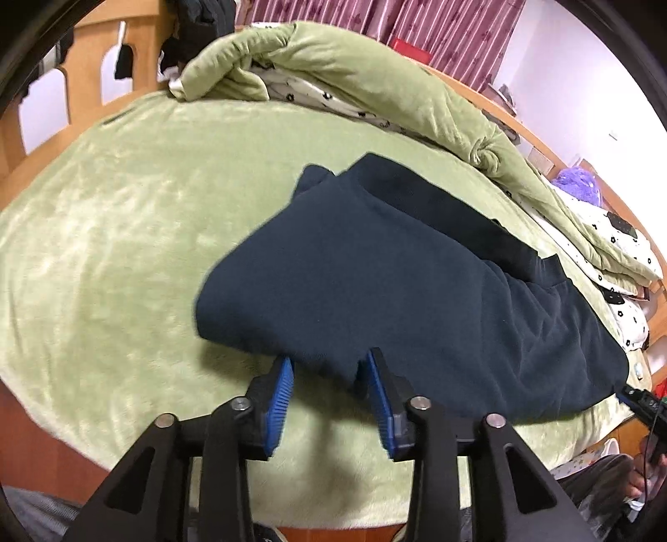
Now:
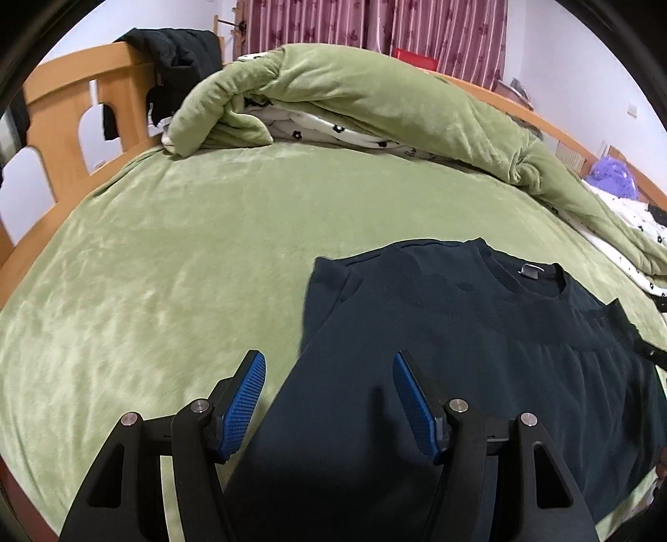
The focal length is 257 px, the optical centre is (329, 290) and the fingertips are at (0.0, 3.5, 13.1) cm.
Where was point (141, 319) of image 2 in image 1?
[162, 196]
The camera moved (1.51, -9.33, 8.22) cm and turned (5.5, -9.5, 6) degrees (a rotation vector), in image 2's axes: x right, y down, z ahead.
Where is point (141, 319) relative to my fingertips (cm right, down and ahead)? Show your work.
Same point in image 1: (162, 196)
Lens distortion: too large to triangulate
Depth by eye: about 19.1 cm
Right of the camera: about -17.5 cm
Down from the camera: about 2.8 cm
Offset = (right, down, depth) - fingertips = (-17.5, 2.8, 19.1) - (0.0, 3.5, 13.1) = (-17.5, -0.7, 6.0) cm
Would closing now pinch that exact spot? no
